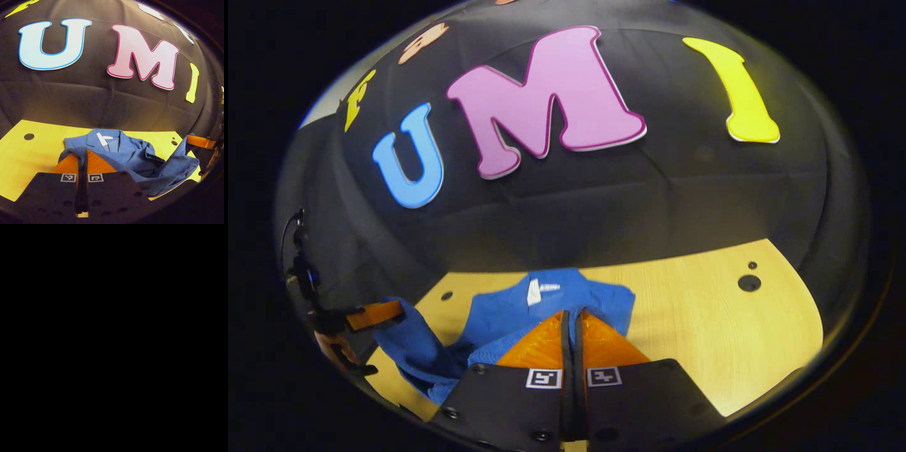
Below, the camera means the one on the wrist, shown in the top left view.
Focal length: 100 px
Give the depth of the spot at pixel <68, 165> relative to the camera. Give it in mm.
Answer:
It's 89 mm away.
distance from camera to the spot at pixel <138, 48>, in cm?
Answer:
It's about 33.5 cm away.
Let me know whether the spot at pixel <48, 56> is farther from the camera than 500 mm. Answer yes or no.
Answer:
No.
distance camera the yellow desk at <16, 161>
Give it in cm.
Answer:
19.6 cm.
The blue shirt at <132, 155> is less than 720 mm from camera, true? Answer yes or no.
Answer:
Yes.
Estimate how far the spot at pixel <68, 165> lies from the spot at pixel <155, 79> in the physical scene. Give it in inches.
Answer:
Looks like 18.8 in.
